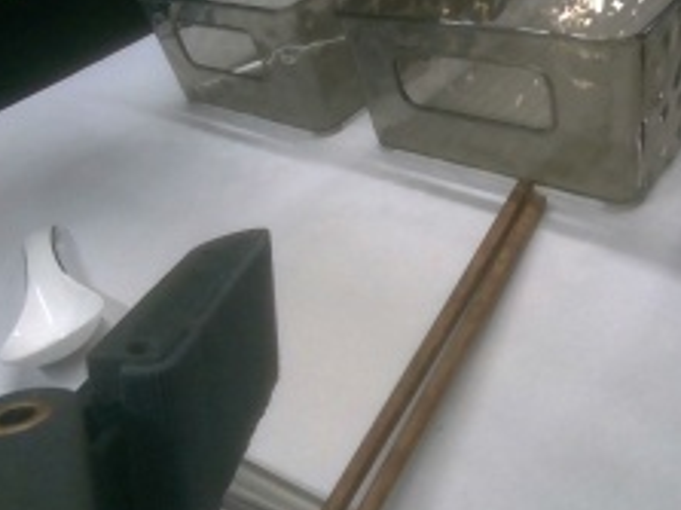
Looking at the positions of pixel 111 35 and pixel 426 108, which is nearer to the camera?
pixel 426 108

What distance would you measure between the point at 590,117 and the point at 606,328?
8.2 cm

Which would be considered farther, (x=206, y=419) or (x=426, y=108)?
(x=426, y=108)

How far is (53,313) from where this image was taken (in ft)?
1.004

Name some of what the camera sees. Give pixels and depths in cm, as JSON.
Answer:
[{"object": "white ceramic spoon", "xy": [53, 303], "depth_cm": 31.1}]

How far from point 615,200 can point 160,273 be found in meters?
0.210

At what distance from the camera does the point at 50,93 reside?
1.830 ft

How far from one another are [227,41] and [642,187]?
250 mm

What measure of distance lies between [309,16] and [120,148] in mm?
168

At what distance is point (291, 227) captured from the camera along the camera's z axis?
12.85 inches

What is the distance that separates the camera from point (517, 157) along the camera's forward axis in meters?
0.290

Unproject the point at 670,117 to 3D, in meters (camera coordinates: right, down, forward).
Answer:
(0.137, -0.057, 0.259)

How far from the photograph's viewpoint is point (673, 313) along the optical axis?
0.220 meters

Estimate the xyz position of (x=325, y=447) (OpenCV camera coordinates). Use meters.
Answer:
(-0.004, 0.063, 0.224)

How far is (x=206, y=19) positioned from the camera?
1.280 ft

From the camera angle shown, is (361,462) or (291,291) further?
(291,291)

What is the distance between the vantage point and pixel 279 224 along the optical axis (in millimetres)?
331

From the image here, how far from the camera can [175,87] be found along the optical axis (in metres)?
0.501
